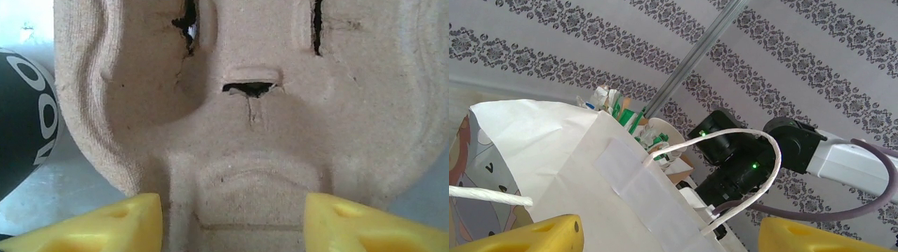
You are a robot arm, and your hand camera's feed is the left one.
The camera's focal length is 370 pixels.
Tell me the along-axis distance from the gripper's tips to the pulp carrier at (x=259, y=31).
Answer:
5.6 centimetres forward.
